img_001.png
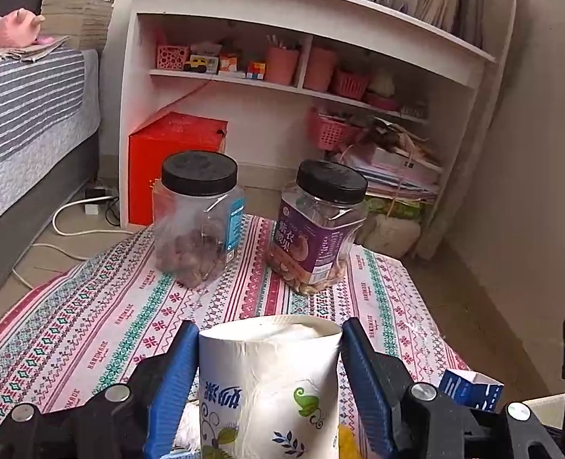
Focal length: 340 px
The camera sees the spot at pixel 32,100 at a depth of 59.2 centimeters.
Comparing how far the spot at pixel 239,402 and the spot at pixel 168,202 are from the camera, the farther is the spot at pixel 168,202.
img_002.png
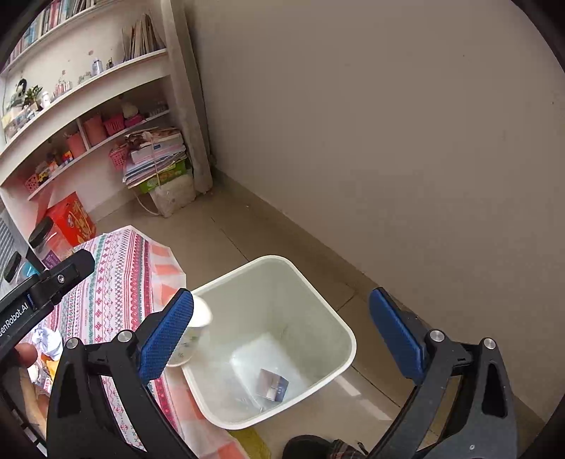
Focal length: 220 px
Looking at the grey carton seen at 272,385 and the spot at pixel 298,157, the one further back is the spot at pixel 298,157.
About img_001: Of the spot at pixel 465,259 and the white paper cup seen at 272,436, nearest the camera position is the white paper cup seen at 272,436.
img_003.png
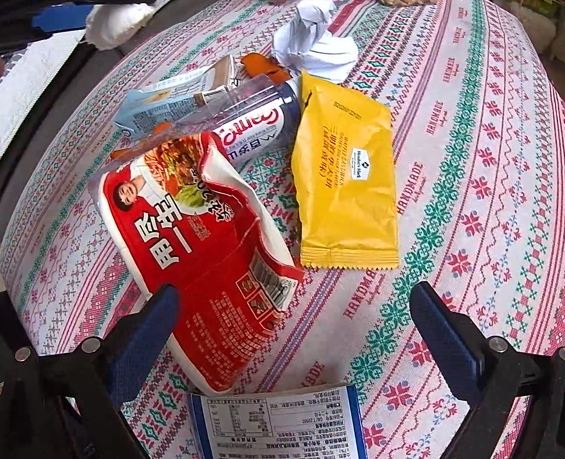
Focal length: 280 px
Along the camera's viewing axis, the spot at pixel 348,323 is 15.3 centimeters out.
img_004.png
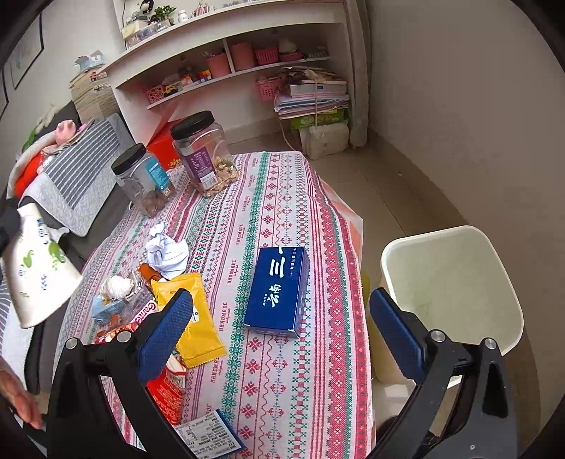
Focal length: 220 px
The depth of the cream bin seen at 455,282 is 32.6 centimeters.
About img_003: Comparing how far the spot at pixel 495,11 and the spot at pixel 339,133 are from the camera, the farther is the spot at pixel 495,11.
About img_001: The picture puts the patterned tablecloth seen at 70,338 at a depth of 31.5 centimeters.
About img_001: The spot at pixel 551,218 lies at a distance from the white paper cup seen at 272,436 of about 93.8 centimeters.
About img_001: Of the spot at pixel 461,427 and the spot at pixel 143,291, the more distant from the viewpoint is the spot at pixel 143,291.
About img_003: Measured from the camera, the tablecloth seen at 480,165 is 16.2 centimeters away.
